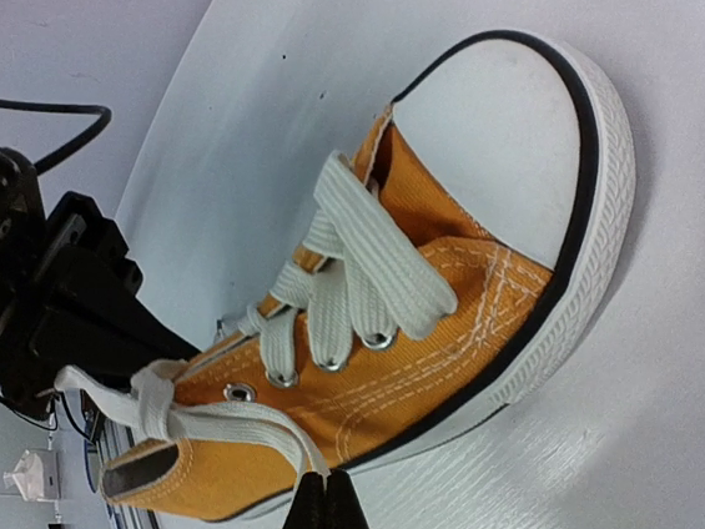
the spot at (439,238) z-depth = 9.8 cm
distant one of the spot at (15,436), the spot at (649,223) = The spot at (15,436)
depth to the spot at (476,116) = 9.6 cm
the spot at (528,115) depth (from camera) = 8.9 cm
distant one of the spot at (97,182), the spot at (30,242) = The spot at (97,182)
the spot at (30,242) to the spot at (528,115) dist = 17.1 cm
